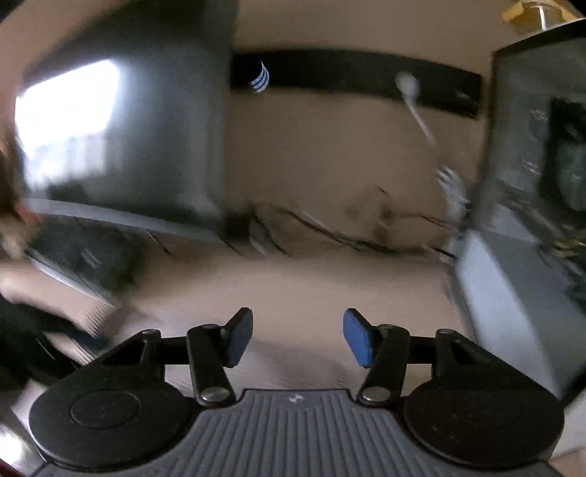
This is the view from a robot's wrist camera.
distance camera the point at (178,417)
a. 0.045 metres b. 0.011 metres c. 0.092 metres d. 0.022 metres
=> a. 0.045 metres
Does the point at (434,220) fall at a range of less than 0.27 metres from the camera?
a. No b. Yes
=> a. No
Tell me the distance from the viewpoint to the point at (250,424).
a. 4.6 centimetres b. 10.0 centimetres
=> a. 4.6 centimetres
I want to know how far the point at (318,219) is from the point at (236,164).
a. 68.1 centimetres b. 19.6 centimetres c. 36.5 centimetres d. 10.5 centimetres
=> b. 19.6 centimetres
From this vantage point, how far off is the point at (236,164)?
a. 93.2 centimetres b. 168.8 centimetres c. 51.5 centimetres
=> c. 51.5 centimetres
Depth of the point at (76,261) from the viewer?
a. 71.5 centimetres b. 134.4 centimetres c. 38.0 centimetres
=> c. 38.0 centimetres
